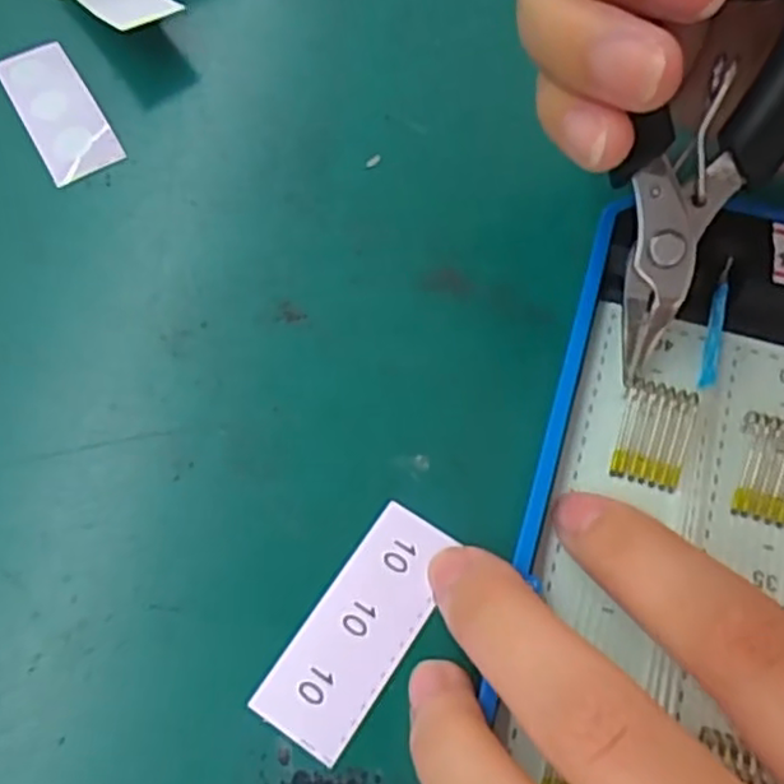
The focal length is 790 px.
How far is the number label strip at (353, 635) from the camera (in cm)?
14.5
